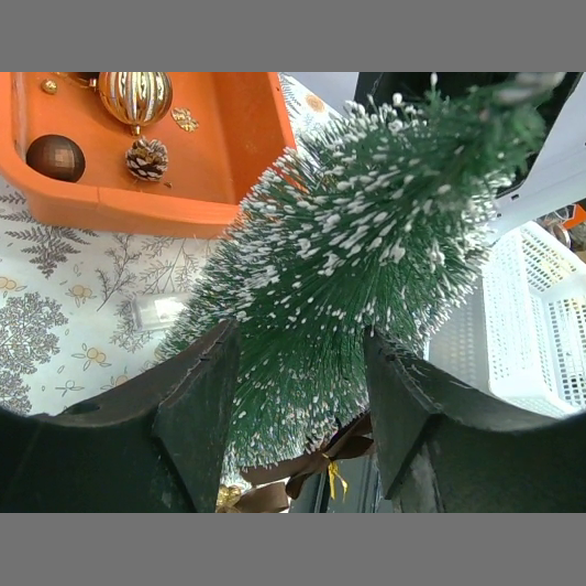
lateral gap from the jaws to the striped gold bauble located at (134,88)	Left by 17.8 cm
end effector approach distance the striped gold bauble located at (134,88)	35.4 cm
